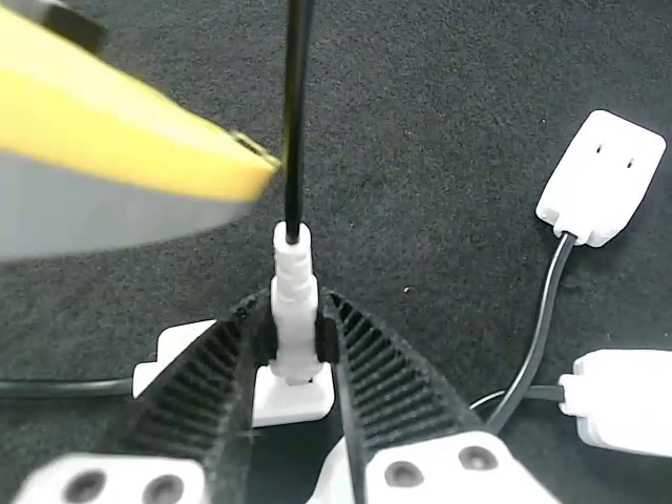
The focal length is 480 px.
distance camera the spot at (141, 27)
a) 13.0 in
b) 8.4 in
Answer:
b
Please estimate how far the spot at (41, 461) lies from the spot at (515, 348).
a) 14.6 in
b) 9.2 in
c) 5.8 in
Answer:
c
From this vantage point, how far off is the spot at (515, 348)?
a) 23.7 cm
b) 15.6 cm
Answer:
b
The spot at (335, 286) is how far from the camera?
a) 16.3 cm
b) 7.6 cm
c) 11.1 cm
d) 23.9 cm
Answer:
a
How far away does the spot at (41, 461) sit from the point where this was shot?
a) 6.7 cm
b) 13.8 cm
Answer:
b
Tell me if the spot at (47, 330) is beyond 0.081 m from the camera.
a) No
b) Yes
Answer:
b
